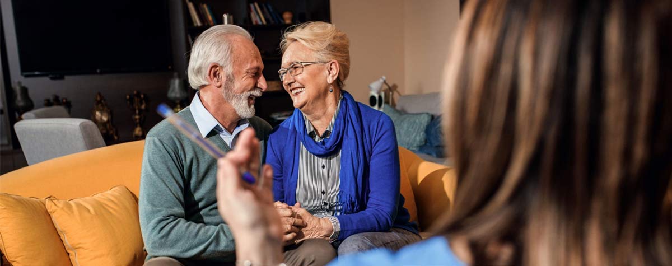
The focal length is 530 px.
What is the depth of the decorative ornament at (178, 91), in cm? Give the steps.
Endpoints: (170, 77), (185, 107)
Real size ~ 27.9 cm
Size in pixels = sqrt((185 - 170)**2 + (107 - 77)**2) = 34 px
Distance = focal length * real size / size in pixels = 530 * 27.9 / 34 = 434.9 cm
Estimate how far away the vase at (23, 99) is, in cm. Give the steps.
Endpoints: (16, 81), (29, 111)
Real size ~ 24.5 cm
Size in pixels = sqrt((29 - 16)**2 + (111 - 81)**2) = 33 px
Distance = focal length * real size / size in pixels = 530 * 24.5 / 33 = 393.5 cm
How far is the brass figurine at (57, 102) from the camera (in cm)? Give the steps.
Endpoints: (44, 99), (72, 106)
Real size ~ 24.2 cm
Size in pixels = sqrt((72 - 44)**2 + (106 - 99)**2) = 29 px
Distance = focal length * real size / size in pixels = 530 * 24.2 / 29 = 442.3 cm
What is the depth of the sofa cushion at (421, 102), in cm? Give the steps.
Endpoints: (396, 105), (440, 102)
Real size ~ 38.9 cm
Size in pixels = sqrt((440 - 396)**2 + (105 - 102)**2) = 44 px
Distance = focal length * real size / size in pixels = 530 * 38.9 / 44 = 468.6 cm
